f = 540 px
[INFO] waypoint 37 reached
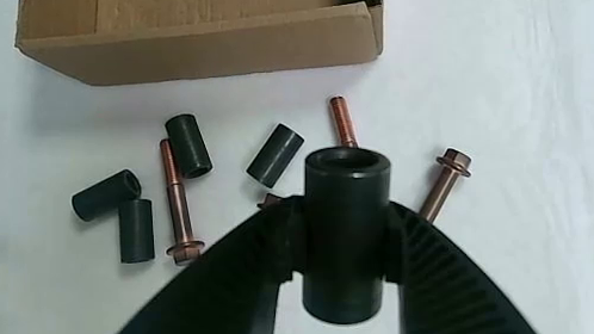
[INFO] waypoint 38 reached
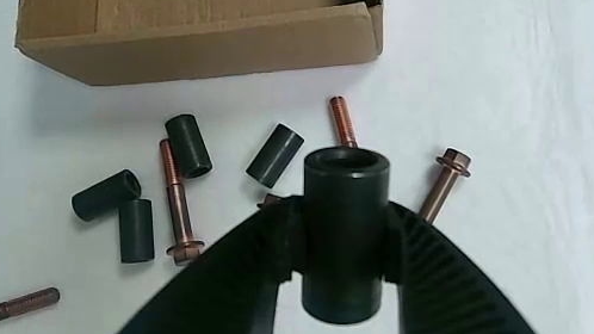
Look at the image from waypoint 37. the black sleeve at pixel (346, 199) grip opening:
0.8 in
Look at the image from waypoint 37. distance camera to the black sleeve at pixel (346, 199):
4.9 in
